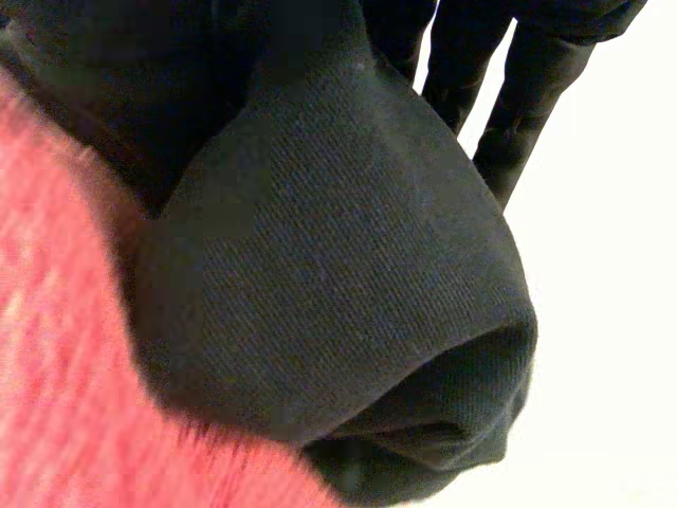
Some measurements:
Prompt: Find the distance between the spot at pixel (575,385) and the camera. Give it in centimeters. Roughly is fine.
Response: roughly 46 cm

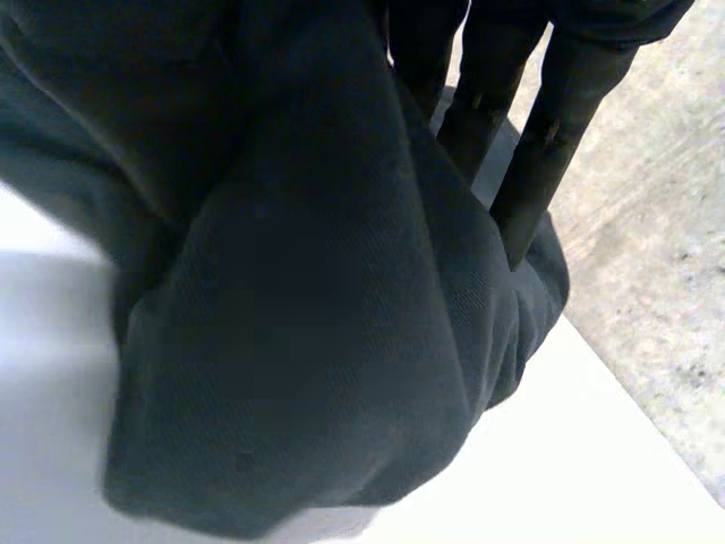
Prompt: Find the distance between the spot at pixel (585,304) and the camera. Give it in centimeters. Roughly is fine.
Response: roughly 58 cm

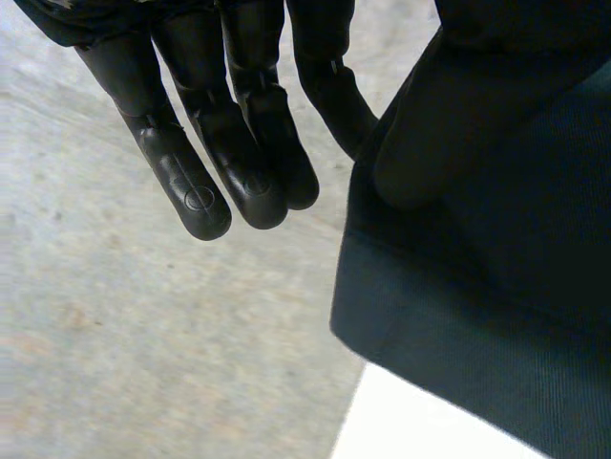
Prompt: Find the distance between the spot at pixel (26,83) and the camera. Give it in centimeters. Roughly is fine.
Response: roughly 53 cm

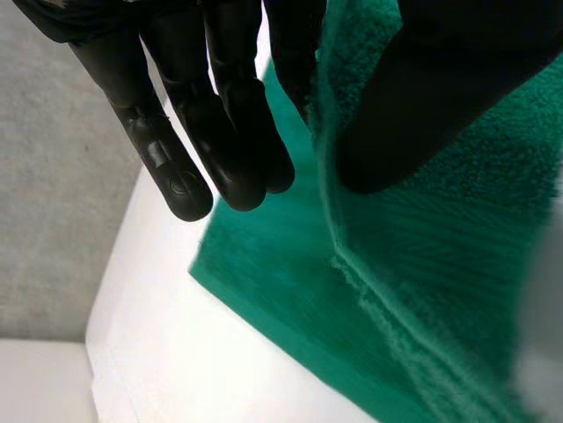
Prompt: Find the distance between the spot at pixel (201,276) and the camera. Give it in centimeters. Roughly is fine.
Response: roughly 36 cm

